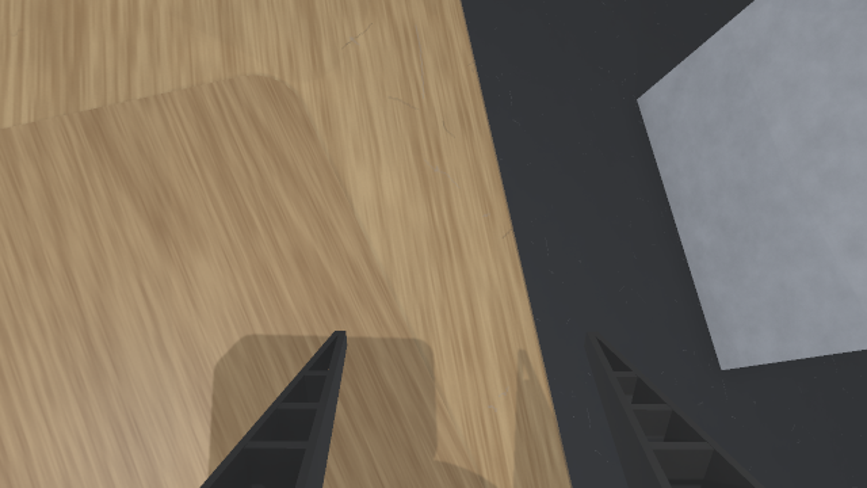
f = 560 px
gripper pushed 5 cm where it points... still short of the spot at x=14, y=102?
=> Yes
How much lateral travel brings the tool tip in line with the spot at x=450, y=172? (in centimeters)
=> Left: 0.1 cm
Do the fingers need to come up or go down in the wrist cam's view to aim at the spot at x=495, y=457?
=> Down
